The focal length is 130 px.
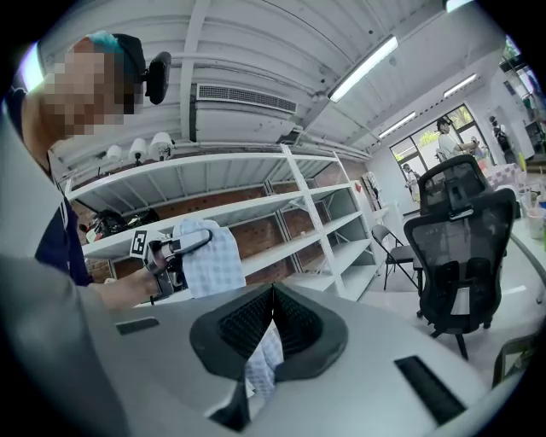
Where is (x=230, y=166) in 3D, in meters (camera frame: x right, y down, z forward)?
(-0.379, -0.456, 1.053)

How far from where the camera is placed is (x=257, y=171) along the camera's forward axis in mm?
1323

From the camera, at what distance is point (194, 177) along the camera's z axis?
3.194ft

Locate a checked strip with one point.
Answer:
(263, 358)

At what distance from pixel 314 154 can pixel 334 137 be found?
104.4cm

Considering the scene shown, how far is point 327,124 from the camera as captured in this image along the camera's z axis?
2.244 m

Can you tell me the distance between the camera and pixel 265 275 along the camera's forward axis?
1.435 m

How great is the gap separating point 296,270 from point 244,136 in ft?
6.295

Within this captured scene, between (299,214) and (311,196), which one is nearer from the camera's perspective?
(311,196)

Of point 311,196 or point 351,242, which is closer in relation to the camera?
point 311,196

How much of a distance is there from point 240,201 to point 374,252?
1.983 meters

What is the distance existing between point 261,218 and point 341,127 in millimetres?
2898

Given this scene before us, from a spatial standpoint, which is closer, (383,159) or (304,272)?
(304,272)

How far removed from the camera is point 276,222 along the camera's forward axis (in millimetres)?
1631

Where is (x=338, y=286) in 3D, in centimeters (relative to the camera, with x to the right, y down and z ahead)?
(59.8, 62.9, 105.0)

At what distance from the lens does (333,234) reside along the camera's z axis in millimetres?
2085

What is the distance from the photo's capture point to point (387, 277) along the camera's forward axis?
4.325ft

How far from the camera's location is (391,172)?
11.474ft
